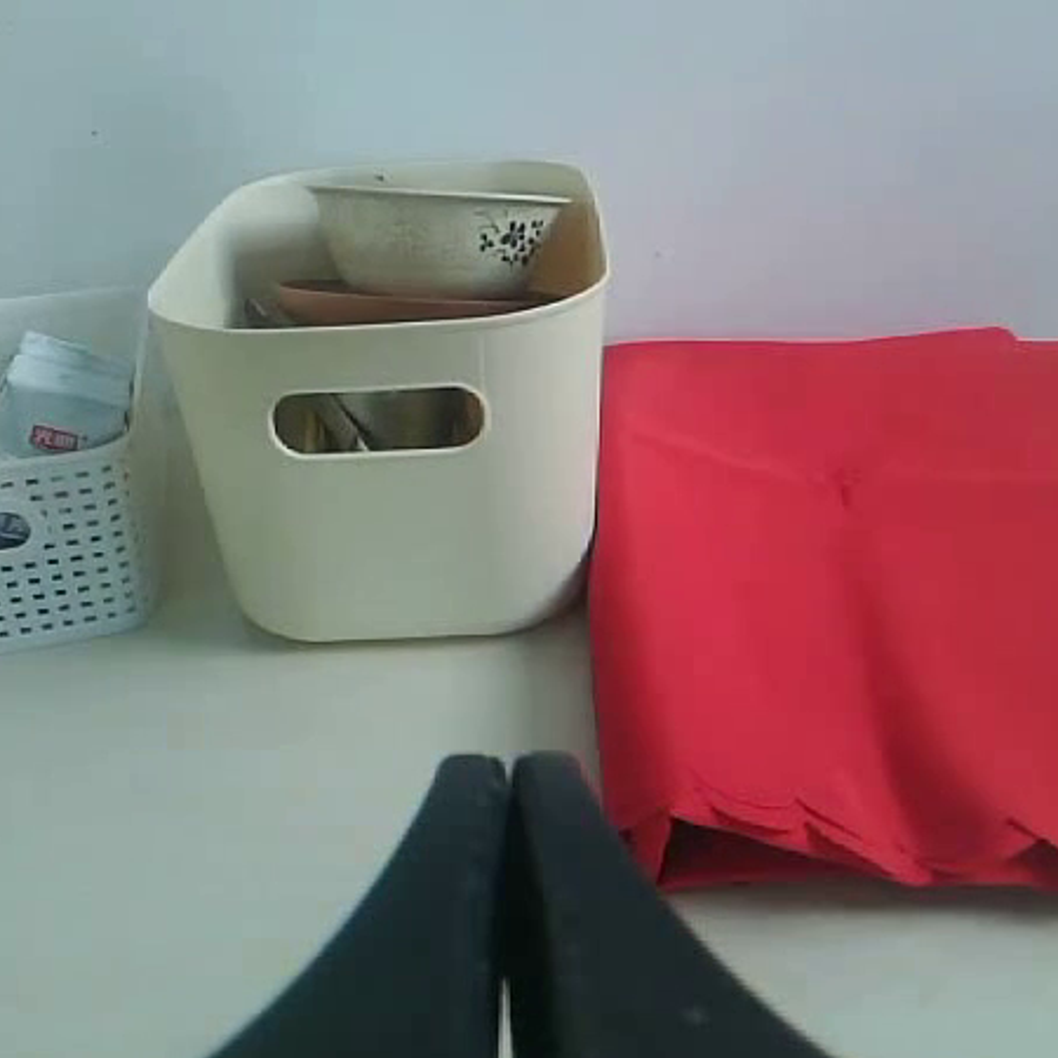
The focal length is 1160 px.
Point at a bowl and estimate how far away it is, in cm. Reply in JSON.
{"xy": [398, 243], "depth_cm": 51.6}
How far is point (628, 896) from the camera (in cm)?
8.7
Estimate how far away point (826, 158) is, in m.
0.633
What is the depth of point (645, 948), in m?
0.080
